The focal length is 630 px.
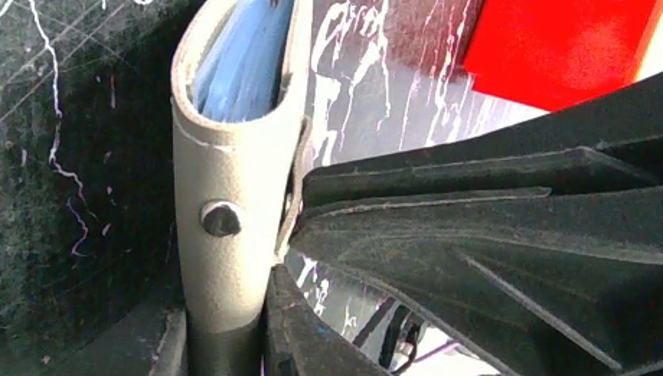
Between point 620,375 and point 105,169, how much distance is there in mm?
120

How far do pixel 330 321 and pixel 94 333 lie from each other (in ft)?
0.608

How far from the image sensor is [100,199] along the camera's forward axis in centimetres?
11.7

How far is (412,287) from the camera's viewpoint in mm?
158

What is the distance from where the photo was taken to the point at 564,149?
0.468ft

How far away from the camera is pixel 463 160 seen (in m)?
0.147

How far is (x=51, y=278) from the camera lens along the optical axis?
0.369 ft

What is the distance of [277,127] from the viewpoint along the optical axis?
88mm

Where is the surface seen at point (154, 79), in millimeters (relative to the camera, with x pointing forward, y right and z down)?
(119, -35, -21)

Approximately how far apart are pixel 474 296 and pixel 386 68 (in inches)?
4.25

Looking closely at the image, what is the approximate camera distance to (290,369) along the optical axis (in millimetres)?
84

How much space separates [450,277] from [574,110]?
0.152 feet

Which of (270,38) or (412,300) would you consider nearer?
(270,38)

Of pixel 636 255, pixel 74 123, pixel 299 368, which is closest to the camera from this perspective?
pixel 299 368

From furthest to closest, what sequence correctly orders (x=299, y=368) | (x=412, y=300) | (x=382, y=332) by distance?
(x=382, y=332), (x=412, y=300), (x=299, y=368)

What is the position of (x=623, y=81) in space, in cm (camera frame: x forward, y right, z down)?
(31.1, 13.3, -4.9)

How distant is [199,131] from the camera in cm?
8.3

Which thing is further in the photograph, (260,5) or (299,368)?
(260,5)

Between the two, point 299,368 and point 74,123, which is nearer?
point 299,368

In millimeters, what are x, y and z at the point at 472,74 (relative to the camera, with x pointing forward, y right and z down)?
(376, 79, -65)

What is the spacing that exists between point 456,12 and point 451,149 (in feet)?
0.534

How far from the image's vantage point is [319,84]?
0.190m

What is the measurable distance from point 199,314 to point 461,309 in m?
0.079
